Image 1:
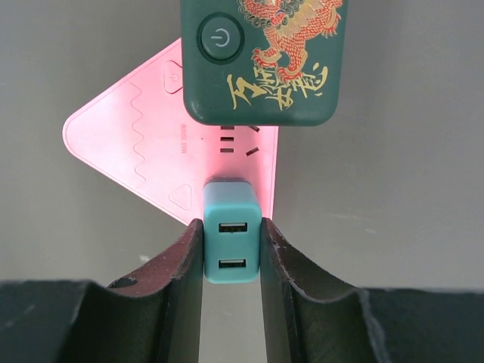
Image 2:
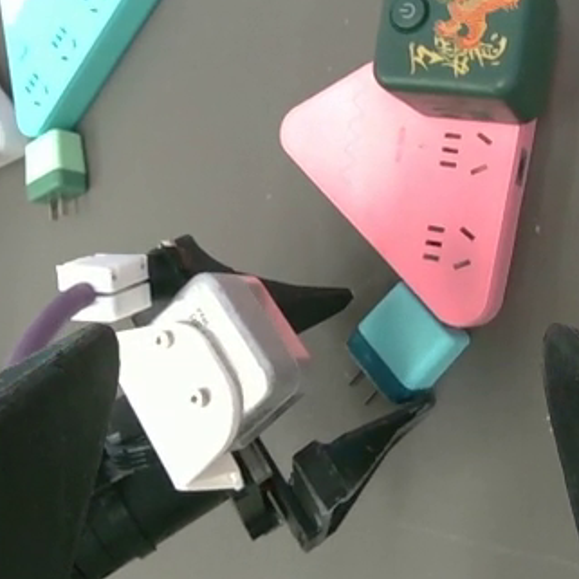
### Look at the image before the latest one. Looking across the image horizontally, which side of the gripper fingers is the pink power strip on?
left

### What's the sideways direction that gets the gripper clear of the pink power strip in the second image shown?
left

